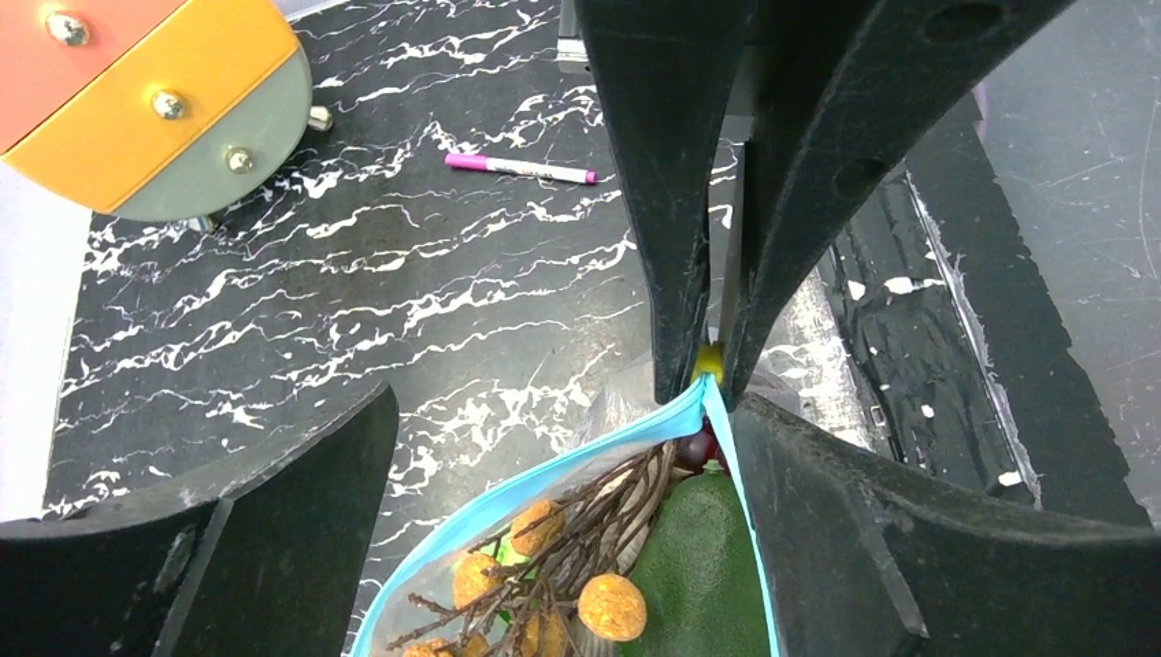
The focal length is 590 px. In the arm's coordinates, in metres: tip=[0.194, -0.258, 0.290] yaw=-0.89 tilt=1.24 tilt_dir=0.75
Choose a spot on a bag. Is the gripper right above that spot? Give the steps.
Bag: at (578, 459)
Where the gripper would land: (651, 501)
Offset right in the image ~ 0.000 m
Offset up in the image ~ -0.009 m (measured in the arm's xy plane; from this camera angle, the point appears above the landing spot)
Image right, in the arm's axes = (cos(yaw), sin(yaw)) = (cos(-0.89), sin(-0.89)) = (0.629, -0.777)
Image up, in the arm's axes = (-sin(yaw), cos(yaw)) = (0.777, 0.629)
Move = offset right * image right + offset up * image up = 0.000 * (0.629, -0.777) + (-0.009) * (0.777, 0.629) = (-0.007, -0.006) m
Target = tip + move = (0.194, -0.258) + (-0.007, -0.006) = (0.187, -0.264) m
Distance to move = sqrt((-0.007)**2 + (-0.006)**2) = 0.009 m
Lined up (within 0.02 m)? 0.009 < 0.02, so yes
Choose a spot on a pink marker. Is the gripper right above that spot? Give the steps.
Pink marker: at (477, 163)
Where the gripper would land: (651, 501)
Offset right in the image ~ -0.142 m
Offset up in the image ~ 0.292 m
Image right, in the arm's axes = (cos(yaw), sin(yaw)) = (cos(-0.89), sin(-0.89)) = (0.629, -0.777)
Image up, in the arm's axes = (-sin(yaw), cos(yaw)) = (0.777, 0.629)
Move = offset right * image right + offset up * image up = -0.142 * (0.629, -0.777) + 0.292 * (0.777, 0.629) = (0.138, 0.294) m
Target = tip + move = (0.194, -0.258) + (0.138, 0.294) = (0.332, 0.036) m
Distance to move = sqrt(0.138**2 + 0.294**2) = 0.325 m
Lined up (within 0.02 m)? 0.325 >= 0.02, so no
